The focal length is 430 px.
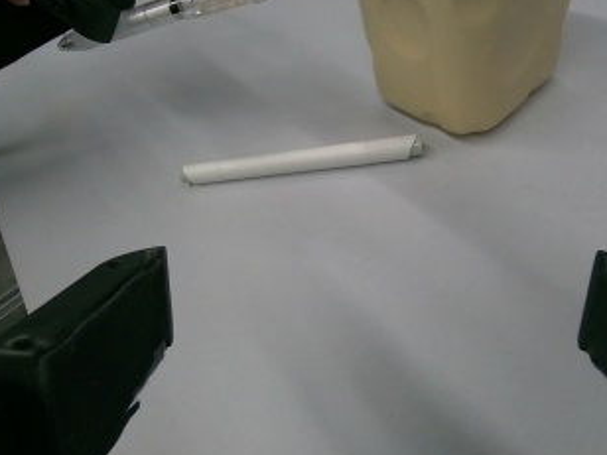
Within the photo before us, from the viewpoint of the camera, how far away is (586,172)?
18.9cm

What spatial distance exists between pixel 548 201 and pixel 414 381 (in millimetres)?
102

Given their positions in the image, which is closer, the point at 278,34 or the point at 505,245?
the point at 505,245

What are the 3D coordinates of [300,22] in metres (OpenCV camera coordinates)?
(-0.002, -0.170, 0.356)

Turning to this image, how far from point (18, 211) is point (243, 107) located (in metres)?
0.177

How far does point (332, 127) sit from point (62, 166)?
214mm

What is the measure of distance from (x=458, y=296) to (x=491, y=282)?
0.59 inches

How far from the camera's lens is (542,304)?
0.162 m

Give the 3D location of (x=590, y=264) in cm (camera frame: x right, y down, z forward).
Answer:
(11.5, 1.5, 16.4)

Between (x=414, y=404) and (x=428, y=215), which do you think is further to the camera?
(x=428, y=215)

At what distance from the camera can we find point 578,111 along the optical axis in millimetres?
212

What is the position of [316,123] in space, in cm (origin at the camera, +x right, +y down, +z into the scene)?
(0.9, -6.6, 27.1)

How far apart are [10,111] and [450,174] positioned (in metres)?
0.420

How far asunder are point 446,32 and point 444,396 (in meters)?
0.146

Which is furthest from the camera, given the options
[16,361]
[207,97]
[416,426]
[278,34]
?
[278,34]

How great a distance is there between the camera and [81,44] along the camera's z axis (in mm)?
237

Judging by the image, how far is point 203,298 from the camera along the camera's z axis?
21.7cm

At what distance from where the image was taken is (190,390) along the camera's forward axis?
0.621 ft

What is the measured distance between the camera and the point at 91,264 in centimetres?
25.9

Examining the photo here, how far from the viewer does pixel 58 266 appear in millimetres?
268

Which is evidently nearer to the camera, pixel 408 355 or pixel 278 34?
pixel 408 355

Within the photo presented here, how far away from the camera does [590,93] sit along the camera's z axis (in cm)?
21.6

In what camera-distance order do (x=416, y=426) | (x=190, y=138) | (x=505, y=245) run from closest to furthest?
(x=416, y=426), (x=505, y=245), (x=190, y=138)
